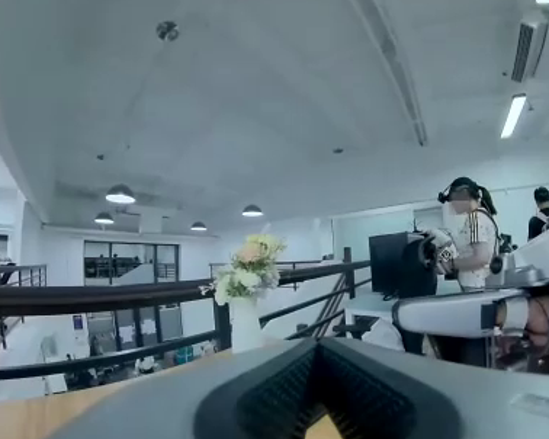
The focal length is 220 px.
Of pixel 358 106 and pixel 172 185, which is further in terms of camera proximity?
pixel 172 185

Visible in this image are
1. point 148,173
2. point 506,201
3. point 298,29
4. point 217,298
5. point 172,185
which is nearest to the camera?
point 217,298

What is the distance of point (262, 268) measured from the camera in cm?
59.6

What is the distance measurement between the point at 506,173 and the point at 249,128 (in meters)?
5.111

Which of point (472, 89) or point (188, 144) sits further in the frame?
point (188, 144)

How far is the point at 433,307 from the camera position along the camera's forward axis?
11.9 cm

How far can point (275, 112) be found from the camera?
3.521 metres

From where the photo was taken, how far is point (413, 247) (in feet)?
3.416

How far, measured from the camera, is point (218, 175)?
5376mm

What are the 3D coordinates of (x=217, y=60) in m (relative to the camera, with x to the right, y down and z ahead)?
(-0.776, -1.985, 2.465)

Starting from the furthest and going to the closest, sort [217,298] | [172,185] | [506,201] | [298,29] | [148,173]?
[172,185], [148,173], [506,201], [298,29], [217,298]

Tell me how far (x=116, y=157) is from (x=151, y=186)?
4.836 ft

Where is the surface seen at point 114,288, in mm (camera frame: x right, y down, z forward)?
(-529, 213, 637)

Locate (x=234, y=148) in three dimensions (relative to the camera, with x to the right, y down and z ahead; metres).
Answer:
(-0.842, -1.452, 4.499)

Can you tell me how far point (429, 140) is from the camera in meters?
3.791

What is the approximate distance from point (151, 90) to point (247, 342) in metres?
3.515

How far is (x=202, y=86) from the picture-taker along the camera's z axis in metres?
2.865

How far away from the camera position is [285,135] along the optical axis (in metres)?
4.179

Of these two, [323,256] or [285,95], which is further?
[323,256]

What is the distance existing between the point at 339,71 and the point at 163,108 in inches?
103.66

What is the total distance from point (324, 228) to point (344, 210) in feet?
2.721

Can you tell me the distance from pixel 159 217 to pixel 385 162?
5.998 metres

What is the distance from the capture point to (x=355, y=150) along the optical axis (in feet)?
15.442
